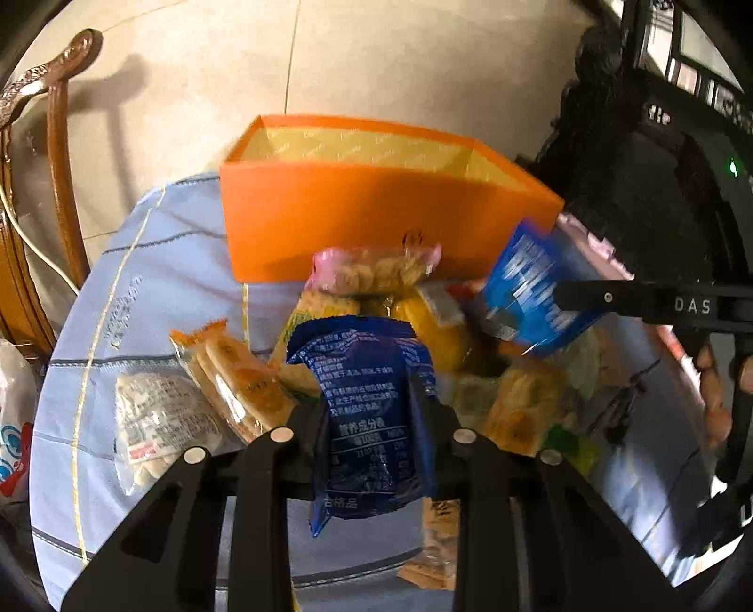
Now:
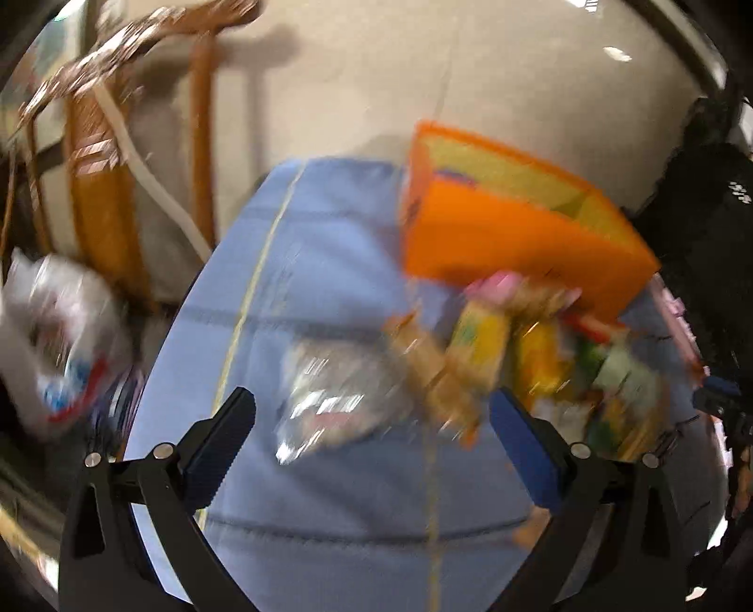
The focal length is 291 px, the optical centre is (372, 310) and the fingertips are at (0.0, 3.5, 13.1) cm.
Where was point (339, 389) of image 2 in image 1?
[139, 421]
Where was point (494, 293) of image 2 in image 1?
[322, 273]
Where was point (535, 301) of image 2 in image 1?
[384, 272]
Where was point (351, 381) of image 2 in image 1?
[144, 411]
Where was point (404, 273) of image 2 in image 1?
[236, 281]
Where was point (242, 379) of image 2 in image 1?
[87, 425]
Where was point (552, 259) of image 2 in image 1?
[407, 221]
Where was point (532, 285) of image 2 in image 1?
[378, 255]
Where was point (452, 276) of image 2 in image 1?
[285, 269]
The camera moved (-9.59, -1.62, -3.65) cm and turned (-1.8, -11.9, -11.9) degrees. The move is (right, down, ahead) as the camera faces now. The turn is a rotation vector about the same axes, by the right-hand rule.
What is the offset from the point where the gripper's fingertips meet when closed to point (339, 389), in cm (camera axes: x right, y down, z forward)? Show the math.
Match in image 1: (139, 421)
Lens distortion: too large to triangulate
Estimated depth ≈ 19.6 cm
Right of the camera ≈ -2.3 cm
Down from the camera ≈ 5.5 cm
From the fingertips = (right, down, depth) - fingertips = (-2.3, 5.5, 19.6) - (0.0, 3.5, 13.1) = (-2.3, 2.0, 6.5) cm
Would the fingertips close on that exact spot? no
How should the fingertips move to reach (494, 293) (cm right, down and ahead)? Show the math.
Match in image 1: (322, 273)
Lens distortion: too large to triangulate
Estimated depth ≈ 24.6 cm
Right of the camera ≈ 11.1 cm
Down from the camera ≈ -1.5 cm
From the fingertips = (right, down, depth) - fingertips = (11.1, -1.5, 24.6) - (0.0, 3.5, 13.1) = (11.1, -5.0, 11.5) cm
Would the fingertips close on that exact spot? no
